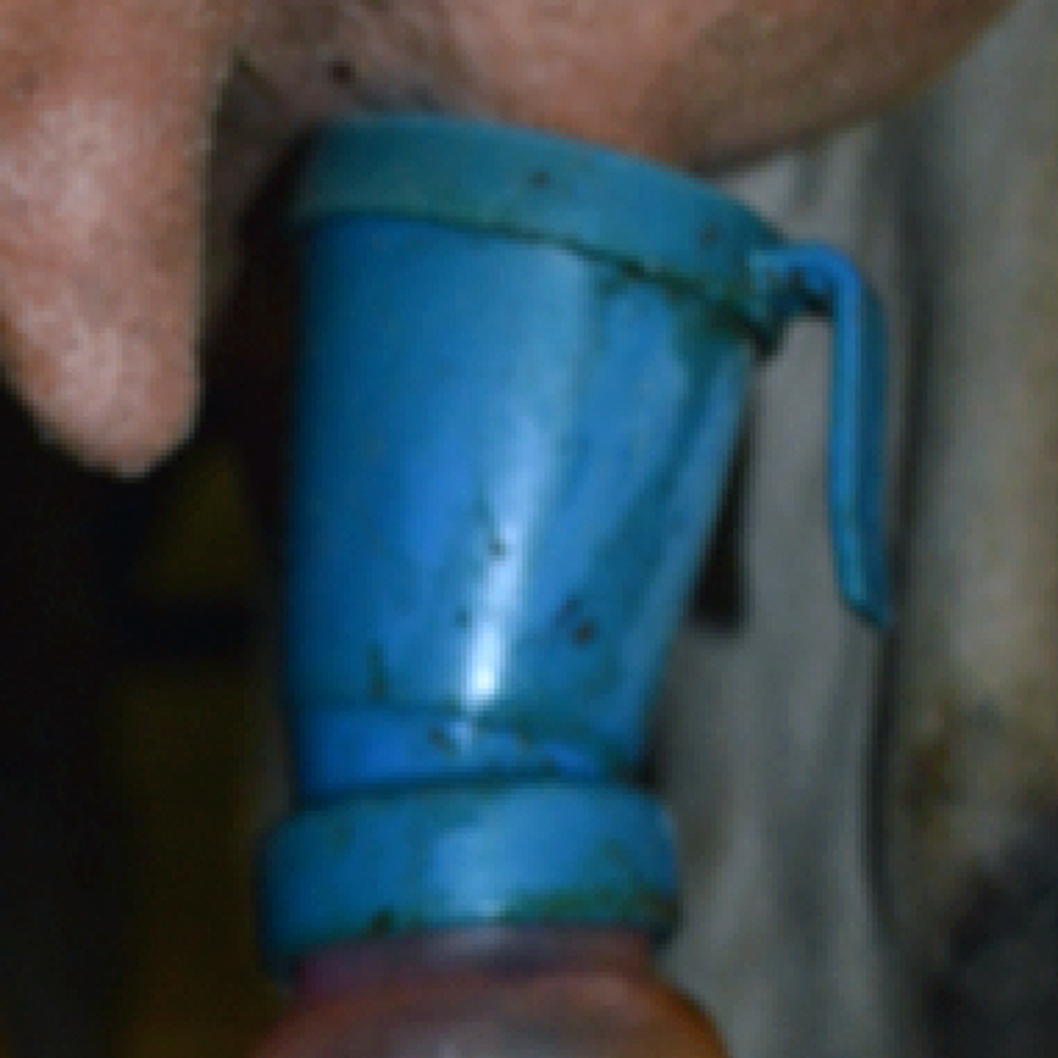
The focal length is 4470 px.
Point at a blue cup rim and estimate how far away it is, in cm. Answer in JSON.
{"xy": [548, 204], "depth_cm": 60.8}
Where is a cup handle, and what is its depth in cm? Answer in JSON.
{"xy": [845, 406], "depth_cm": 65.6}
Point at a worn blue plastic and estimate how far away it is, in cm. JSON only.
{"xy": [520, 512], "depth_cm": 60.7}
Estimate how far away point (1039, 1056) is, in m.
0.710
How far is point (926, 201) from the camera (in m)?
0.711
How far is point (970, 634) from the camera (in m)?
0.694
